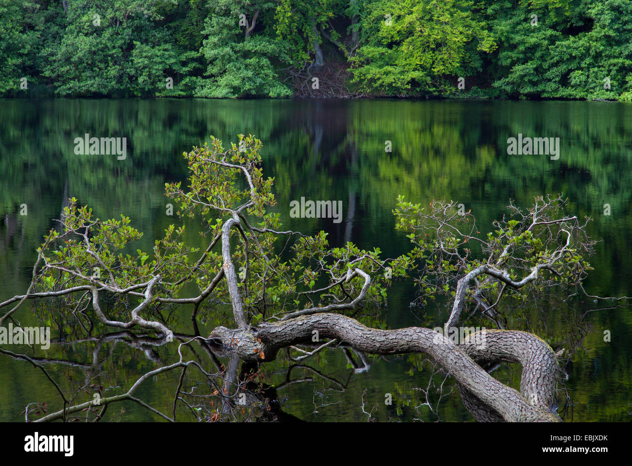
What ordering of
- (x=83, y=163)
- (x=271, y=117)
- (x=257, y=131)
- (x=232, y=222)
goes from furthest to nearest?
(x=271, y=117) > (x=257, y=131) > (x=83, y=163) > (x=232, y=222)

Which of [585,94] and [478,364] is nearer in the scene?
[478,364]

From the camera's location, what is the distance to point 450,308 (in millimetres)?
8086

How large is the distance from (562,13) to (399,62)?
32.1 feet

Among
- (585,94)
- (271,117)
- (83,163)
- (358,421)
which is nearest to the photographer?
(358,421)

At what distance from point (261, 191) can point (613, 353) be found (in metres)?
4.14

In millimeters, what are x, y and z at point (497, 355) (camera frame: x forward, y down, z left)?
(5602, 1005, -1479)

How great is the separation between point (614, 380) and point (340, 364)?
95.9 inches

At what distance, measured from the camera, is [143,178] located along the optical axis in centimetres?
1775

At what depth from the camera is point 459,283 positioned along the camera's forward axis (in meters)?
6.28

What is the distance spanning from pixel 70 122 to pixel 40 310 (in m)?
21.9

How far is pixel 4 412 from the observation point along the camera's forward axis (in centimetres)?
536

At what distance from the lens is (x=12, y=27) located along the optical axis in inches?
1551

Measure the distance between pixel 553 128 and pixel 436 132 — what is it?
15.5ft

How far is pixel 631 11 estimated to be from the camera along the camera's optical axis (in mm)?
37844

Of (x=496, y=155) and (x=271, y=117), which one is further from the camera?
(x=271, y=117)

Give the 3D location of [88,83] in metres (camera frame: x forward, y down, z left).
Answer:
(40.59, -8.86, 13.48)

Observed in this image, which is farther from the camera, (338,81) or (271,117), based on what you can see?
(338,81)

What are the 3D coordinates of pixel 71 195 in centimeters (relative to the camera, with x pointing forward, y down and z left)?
(1545, -85, 552)

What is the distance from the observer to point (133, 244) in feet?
34.4

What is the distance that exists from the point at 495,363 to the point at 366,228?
591cm

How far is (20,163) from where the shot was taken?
63.9 feet
